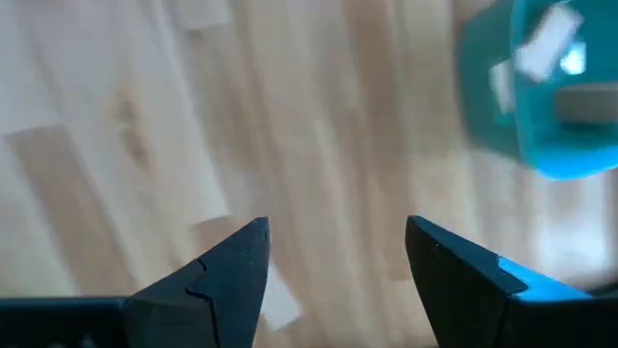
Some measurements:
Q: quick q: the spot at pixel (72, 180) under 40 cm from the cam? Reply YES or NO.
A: YES.
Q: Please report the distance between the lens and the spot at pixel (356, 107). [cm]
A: 27.4 cm.
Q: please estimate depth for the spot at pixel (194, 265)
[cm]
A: 7.1 cm.
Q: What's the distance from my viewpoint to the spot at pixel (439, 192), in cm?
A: 30.5 cm.
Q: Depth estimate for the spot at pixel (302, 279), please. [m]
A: 0.293 m.
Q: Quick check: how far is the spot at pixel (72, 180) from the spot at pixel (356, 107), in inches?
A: 9.0 in.
